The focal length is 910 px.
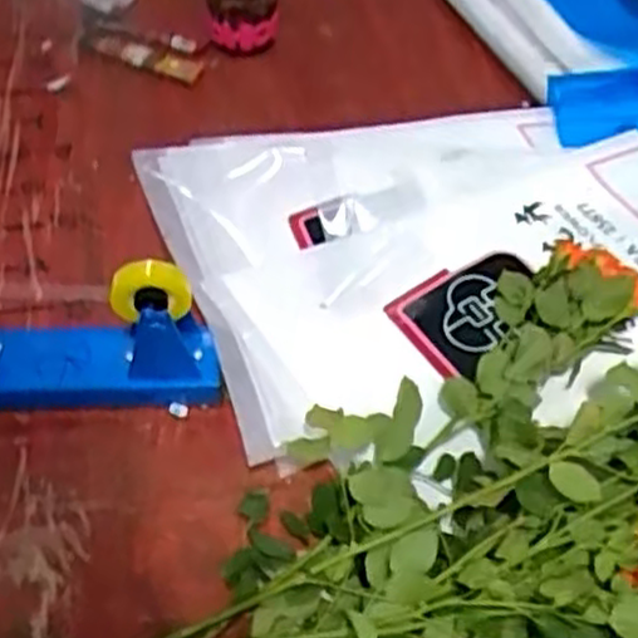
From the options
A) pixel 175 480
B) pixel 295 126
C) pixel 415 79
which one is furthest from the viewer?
pixel 415 79

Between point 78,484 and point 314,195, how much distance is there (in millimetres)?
348

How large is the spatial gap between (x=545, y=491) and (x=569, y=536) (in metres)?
0.03

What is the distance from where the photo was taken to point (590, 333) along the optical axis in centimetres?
73.7

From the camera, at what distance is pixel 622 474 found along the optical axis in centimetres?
63.5

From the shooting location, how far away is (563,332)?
0.73 meters

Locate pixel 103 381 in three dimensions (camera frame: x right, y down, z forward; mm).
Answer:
(-174, 50, 728)

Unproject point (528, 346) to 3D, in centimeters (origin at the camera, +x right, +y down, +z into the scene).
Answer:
(16.7, 2.2, 72.8)

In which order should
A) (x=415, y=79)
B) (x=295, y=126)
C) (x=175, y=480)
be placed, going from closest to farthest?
(x=175, y=480) < (x=295, y=126) < (x=415, y=79)

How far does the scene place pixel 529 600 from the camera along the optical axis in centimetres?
56.8

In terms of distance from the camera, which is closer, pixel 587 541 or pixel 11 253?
pixel 587 541

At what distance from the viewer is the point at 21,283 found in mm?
812

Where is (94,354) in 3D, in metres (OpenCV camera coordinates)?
(-0.183, 0.029, 0.739)

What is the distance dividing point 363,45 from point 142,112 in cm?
29.7

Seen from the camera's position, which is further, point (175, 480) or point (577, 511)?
point (175, 480)

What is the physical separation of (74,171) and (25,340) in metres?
0.24

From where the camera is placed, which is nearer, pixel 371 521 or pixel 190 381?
pixel 371 521

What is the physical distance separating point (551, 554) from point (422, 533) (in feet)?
0.32

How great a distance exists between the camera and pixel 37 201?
2.852 ft

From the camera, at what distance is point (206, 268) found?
2.675 ft

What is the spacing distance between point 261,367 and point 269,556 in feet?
0.54

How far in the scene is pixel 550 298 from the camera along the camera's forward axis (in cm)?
77.0

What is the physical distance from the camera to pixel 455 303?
31.22 inches
